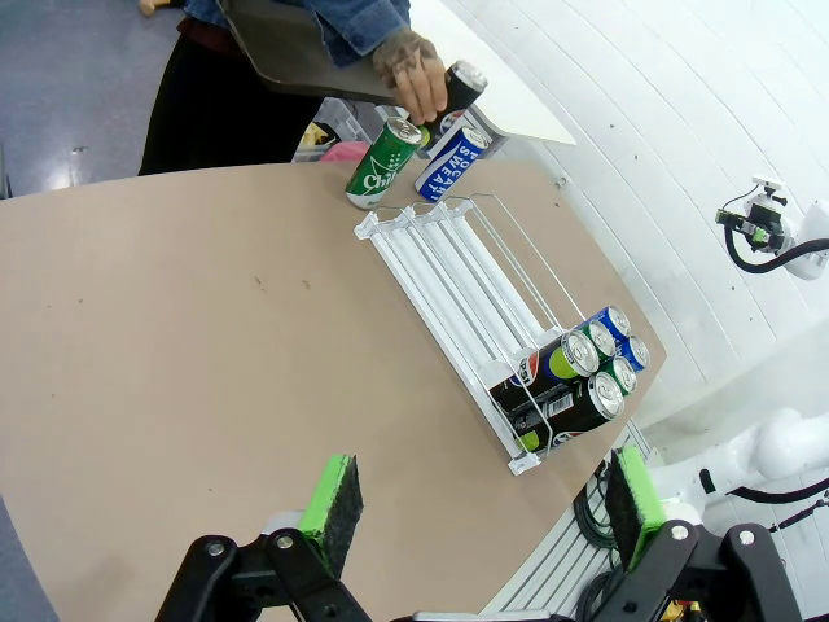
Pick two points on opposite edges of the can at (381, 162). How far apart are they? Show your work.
Real size ≈ 4.5 cm
Edge pixels: (367, 153), (396, 173)
Size in pixels = √((396 - 367)² + (173 - 153)²) = 35 px
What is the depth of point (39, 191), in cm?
117.9
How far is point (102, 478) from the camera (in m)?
0.295
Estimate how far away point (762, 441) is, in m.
0.698
